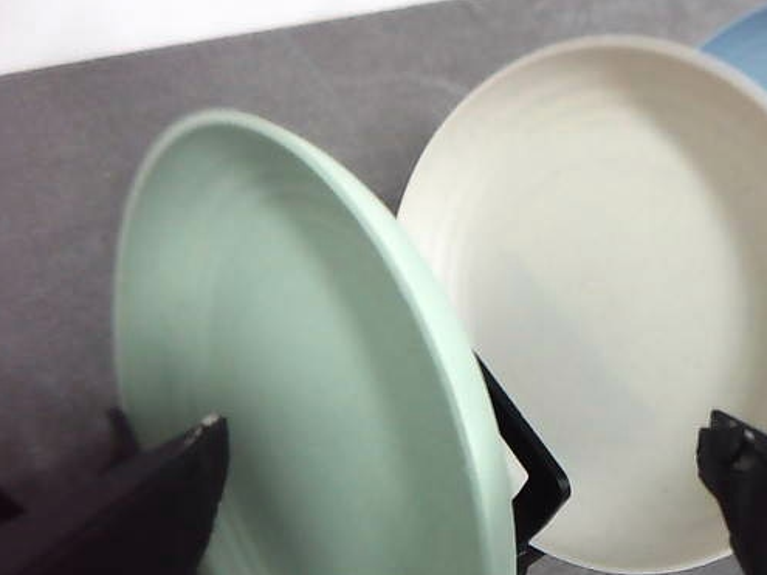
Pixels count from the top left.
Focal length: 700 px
tcp to the green plate at (279, 309) along the approach axis, how far Answer: About 100mm along the axis.
What's the sideways correction so the jaws line up with the green plate at (279, 309)? Answer: From here, 62mm left.
